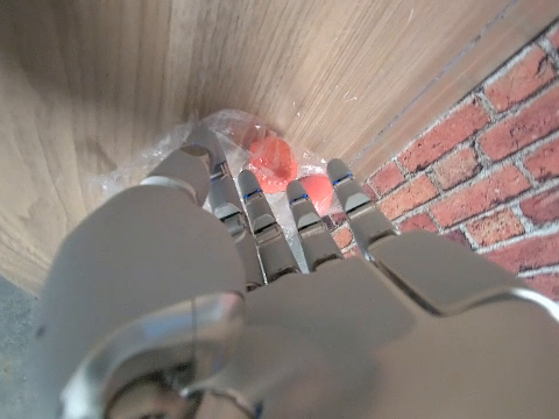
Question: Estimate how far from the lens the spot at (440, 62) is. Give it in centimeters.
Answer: 30.7 cm.

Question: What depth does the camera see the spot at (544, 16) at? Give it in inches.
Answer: 15.9 in.

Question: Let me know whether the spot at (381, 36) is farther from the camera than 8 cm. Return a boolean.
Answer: True

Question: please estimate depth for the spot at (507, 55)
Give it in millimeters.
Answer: 474 mm.

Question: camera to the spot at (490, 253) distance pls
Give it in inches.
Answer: 24.1 in.

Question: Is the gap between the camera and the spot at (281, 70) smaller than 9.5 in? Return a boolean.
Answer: True

